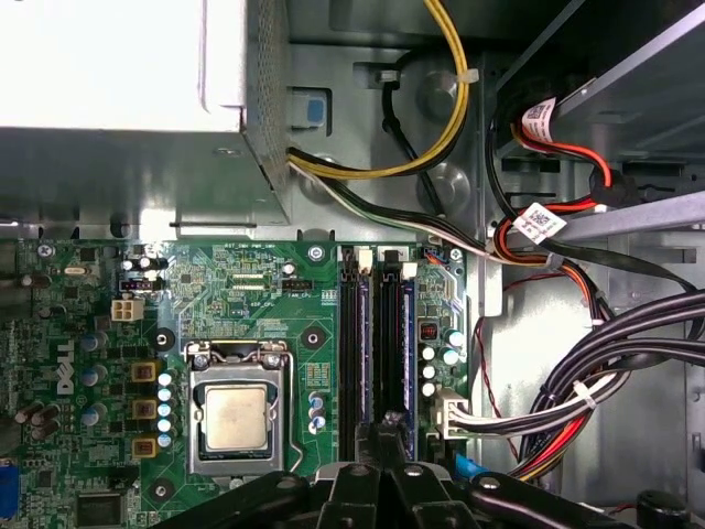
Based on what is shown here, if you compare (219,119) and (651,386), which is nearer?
(219,119)

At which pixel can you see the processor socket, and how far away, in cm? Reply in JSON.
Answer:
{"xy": [236, 417], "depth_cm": 21.2}

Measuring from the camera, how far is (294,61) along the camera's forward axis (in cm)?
23.4

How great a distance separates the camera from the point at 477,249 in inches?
8.57

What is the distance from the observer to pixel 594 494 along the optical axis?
0.824 feet

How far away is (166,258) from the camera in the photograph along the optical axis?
217 millimetres

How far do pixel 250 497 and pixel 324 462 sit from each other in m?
0.134

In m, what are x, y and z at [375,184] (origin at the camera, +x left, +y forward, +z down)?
(-0.013, 0.236, -0.046)

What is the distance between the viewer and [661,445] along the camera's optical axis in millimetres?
255

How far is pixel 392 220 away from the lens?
223 millimetres

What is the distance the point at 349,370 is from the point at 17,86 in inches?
6.81

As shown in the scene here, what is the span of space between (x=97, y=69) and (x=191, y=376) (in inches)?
6.35

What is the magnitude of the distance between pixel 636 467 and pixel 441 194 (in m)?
0.198

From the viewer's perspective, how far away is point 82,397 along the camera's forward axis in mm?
212

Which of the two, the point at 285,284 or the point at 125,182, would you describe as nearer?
the point at 125,182

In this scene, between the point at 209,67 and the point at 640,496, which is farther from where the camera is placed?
the point at 640,496

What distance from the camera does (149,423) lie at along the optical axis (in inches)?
8.40

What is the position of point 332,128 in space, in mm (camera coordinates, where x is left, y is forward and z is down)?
(10, 236, -77)
